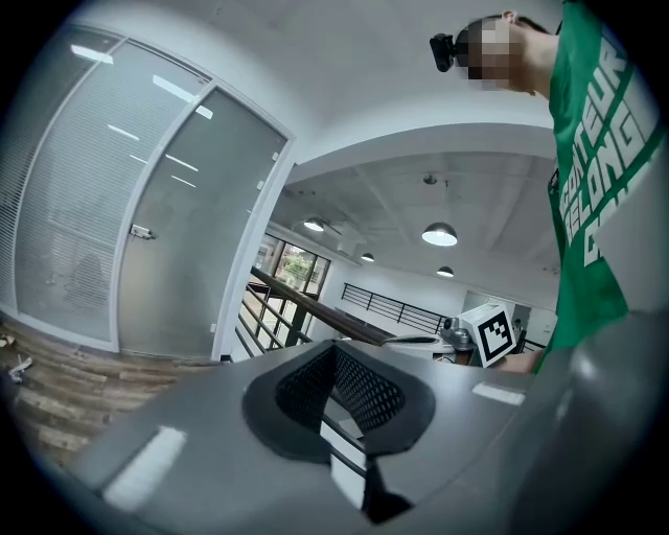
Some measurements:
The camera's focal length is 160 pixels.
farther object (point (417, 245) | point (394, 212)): Point (417, 245)
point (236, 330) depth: 5 feet
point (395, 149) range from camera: 3 feet
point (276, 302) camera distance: 18 feet
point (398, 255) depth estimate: 20 feet
